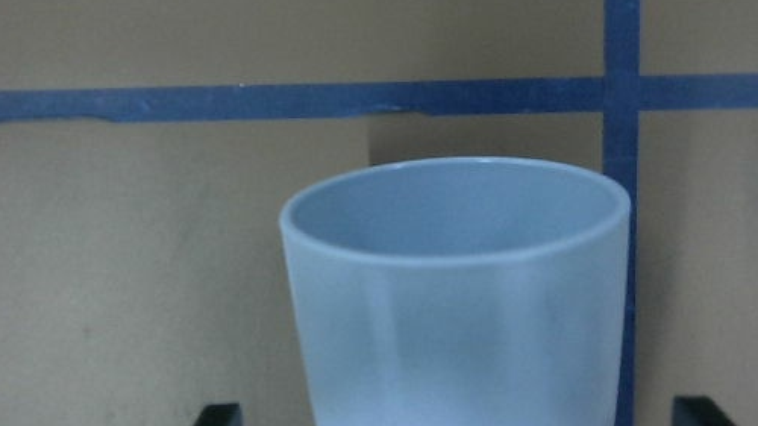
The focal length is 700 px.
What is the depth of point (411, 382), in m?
0.139
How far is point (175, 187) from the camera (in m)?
0.205
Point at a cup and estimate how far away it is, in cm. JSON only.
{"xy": [460, 282], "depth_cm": 13.1}
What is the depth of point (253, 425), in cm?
21.5
